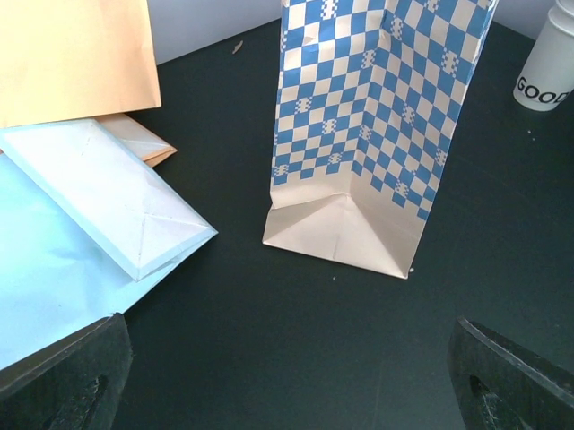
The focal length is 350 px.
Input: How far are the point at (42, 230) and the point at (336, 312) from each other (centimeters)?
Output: 28.8 cm
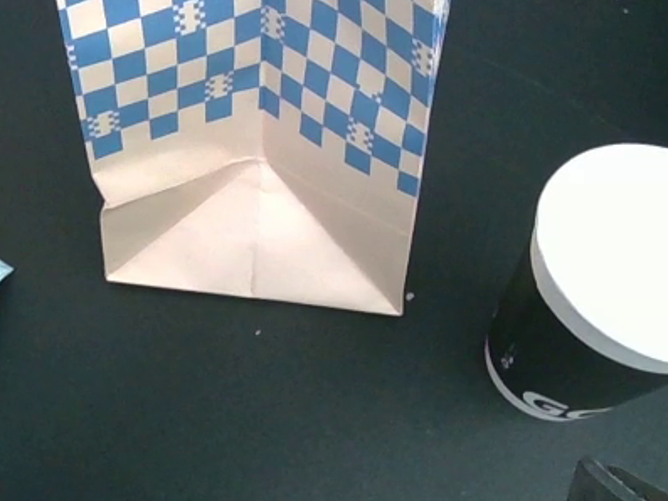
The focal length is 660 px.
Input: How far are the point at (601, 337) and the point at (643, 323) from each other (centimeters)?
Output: 1.4 cm
